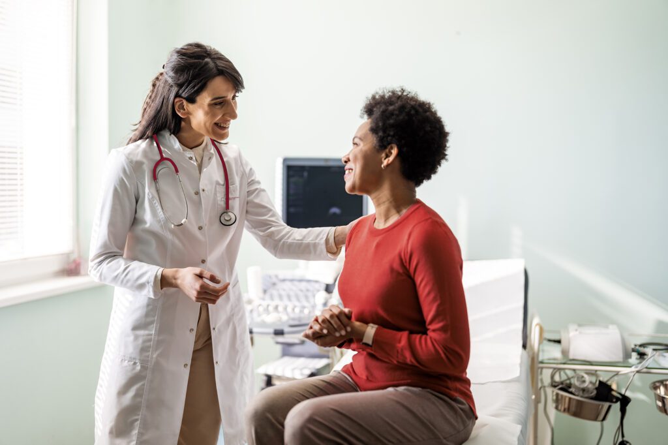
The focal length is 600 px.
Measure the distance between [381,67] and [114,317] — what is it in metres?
1.82

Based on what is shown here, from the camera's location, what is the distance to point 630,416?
8.31ft

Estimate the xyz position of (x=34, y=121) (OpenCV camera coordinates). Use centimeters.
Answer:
(-126, -43, 251)

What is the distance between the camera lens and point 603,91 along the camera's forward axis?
2.53 m

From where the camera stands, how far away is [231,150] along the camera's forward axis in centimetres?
174

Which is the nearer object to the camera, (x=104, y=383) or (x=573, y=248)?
(x=104, y=383)

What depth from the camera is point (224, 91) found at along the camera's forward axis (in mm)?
1546

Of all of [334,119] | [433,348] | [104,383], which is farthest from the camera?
[334,119]

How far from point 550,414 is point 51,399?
82.7 inches

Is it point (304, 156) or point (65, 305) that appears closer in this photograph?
point (65, 305)

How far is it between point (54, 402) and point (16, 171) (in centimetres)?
95

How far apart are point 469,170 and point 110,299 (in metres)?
1.76

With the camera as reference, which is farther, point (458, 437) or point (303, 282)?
point (303, 282)

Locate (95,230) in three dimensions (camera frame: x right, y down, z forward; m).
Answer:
(-0.59, 0.02, 1.49)

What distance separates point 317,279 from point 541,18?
4.88 ft

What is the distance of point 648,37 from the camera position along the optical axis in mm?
2465

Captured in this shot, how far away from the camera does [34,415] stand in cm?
233

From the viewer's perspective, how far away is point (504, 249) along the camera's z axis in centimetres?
269

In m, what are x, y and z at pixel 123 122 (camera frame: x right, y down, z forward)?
(-0.99, -0.47, 2.81)

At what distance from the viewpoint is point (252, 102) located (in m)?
3.10

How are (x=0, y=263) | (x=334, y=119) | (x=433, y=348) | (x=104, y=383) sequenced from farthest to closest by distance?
(x=334, y=119) > (x=0, y=263) > (x=104, y=383) > (x=433, y=348)

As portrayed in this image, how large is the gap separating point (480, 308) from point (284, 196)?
38.8 inches

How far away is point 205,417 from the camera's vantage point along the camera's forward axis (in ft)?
5.21
